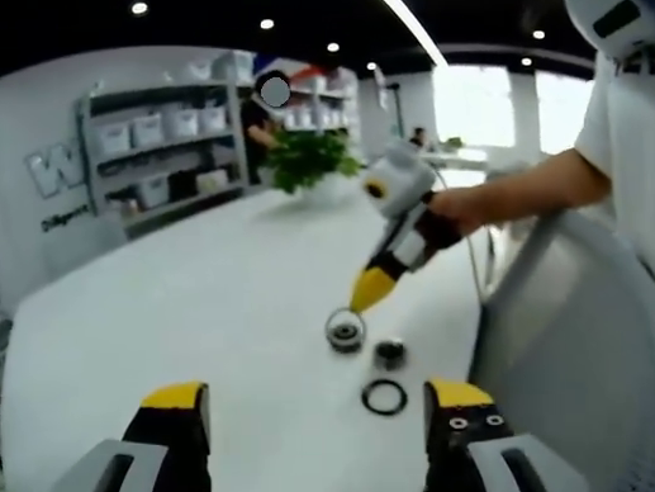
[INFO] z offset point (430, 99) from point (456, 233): 406 cm
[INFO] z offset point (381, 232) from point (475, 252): 16 cm
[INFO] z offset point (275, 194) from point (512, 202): 109 cm
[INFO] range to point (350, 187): 137 cm
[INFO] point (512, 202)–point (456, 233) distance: 9 cm
